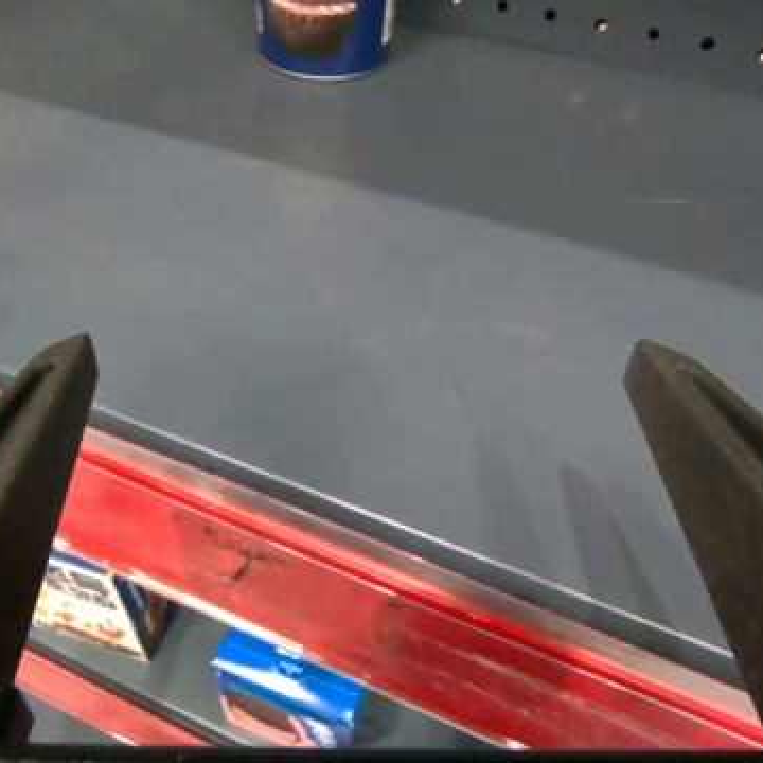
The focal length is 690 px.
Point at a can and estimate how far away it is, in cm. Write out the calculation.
Position in the image: (323, 34)
Opposite edges: (259, 40), (391, 40)
Size in the image = 391 − 259 = 132 px
Real size ≈ 5.9 cm
Depth = focal length × real size ÷ size in the image = 690 × 5.9 ÷ 132 = 30.8 cm
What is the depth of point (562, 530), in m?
0.166
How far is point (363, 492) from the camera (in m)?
0.172
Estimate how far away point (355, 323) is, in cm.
20.6
